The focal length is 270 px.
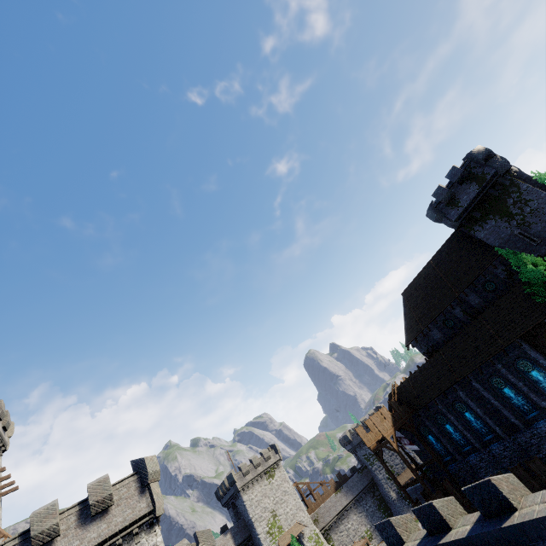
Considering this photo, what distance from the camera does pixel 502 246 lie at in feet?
88.6

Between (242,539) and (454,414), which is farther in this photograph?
(242,539)

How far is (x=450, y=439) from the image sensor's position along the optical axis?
30281mm

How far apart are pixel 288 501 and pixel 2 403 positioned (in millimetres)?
47466

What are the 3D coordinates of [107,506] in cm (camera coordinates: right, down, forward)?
(-1136, 1605, 1878)

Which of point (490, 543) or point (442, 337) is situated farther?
point (442, 337)

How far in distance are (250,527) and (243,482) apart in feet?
21.1

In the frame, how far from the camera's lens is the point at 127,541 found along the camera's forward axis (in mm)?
18328

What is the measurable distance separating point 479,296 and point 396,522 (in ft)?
81.1

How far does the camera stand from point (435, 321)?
32.3m

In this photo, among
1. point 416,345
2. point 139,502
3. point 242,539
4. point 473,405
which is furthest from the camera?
point 242,539

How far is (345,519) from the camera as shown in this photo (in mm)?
52000

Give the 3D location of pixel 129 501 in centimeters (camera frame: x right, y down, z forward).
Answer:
(-1028, 1633, 1953)

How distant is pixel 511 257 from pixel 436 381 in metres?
16.4

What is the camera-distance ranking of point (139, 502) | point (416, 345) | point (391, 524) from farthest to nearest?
point (416, 345) → point (139, 502) → point (391, 524)

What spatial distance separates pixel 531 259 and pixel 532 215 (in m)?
7.19

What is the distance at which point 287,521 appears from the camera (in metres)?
48.0

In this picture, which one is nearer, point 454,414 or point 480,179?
point 480,179

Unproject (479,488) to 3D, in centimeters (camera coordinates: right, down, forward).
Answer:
(729, 762, 966)

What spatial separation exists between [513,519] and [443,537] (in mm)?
3297

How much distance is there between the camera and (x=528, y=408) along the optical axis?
24797mm

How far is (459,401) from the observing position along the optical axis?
29156 mm

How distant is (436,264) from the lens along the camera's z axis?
34.1 m
